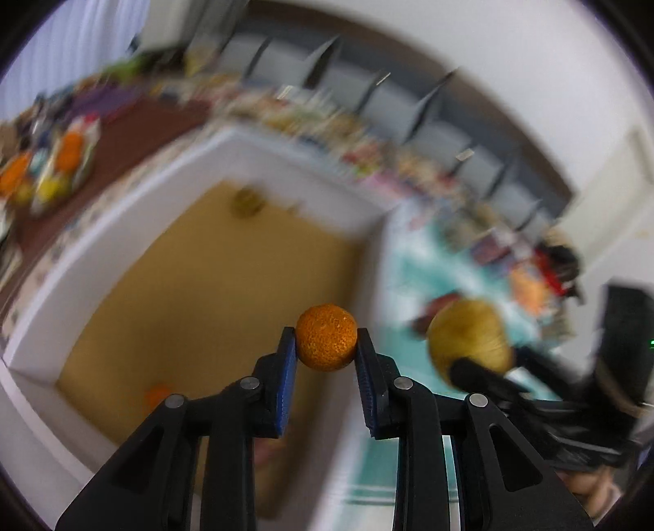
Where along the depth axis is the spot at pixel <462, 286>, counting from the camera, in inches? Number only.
20.1
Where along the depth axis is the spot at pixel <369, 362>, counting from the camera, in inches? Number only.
3.6
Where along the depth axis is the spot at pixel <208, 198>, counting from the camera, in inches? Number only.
14.4
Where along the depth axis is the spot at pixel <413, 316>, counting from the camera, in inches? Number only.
15.7
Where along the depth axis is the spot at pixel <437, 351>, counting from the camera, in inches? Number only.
5.2
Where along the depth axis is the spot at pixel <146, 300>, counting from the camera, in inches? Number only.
9.5
